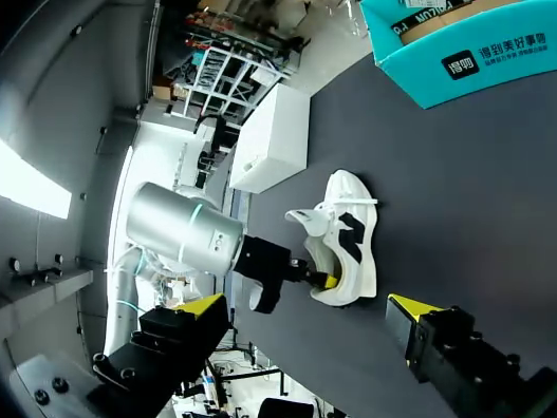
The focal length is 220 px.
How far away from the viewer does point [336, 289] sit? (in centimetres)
37.1 cm
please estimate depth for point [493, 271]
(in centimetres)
19.5 cm
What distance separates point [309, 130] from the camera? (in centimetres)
72.3 cm
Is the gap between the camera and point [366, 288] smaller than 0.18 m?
no
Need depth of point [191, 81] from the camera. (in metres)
3.358 m
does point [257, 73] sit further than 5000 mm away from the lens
no
